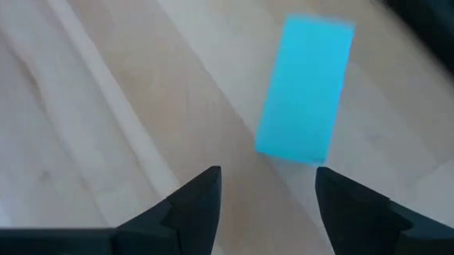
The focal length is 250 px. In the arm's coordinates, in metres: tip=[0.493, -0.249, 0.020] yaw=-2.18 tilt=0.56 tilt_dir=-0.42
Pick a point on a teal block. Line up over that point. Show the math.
Teal block: at (304, 92)
Spot straight below the gripper: (266, 183)
Error right in the image ≈ 0.016 m
Error up in the image ≈ 0.038 m
Image right, in the arm's axes = (cos(yaw), sin(yaw)) = (cos(-2.18), sin(-2.18)) = (-0.572, -0.820)
Image up, in the arm's axes = (-sin(yaw), cos(yaw)) = (0.820, -0.572)
Move = error right × image right + error up × image up = 0.016 × (-0.572, -0.820) + 0.038 × (0.820, -0.572) = (0.022, -0.035) m
Target = tip + move = (0.493, -0.249) + (0.022, -0.035) = (0.515, -0.284) m
Length of the move = √(0.022² + (-0.035)²) = 0.041 m
Already lined up (within 0.02 m)? 0.041 ≥ 0.02, so no
